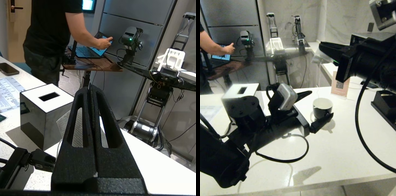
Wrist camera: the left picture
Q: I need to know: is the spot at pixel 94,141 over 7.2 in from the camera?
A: no
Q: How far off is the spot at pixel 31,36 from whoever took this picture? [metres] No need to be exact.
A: ~1.14 m
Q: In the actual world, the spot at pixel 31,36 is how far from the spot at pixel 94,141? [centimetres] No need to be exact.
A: ~123 cm
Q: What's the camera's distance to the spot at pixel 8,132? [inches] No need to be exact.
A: ~22 in
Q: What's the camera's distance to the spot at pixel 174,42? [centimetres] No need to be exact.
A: ~137 cm
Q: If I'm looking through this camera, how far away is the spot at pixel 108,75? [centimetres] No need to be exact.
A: ~178 cm
